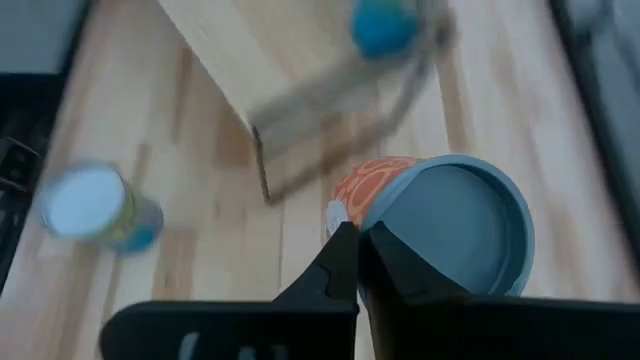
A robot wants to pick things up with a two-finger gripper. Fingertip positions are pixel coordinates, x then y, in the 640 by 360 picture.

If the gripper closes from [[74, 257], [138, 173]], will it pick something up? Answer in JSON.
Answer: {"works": true}

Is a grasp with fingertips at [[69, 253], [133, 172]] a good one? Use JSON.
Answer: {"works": true}

